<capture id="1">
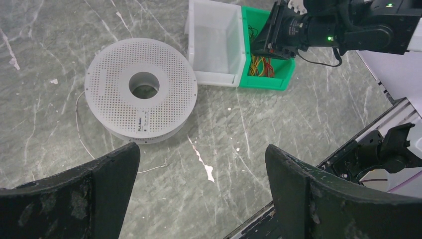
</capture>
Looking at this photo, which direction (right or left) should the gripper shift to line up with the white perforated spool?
left
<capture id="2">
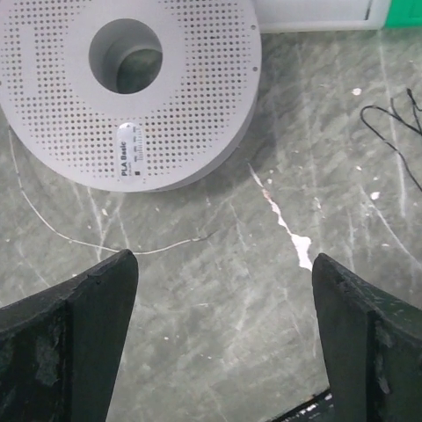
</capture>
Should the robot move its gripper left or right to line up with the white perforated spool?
left
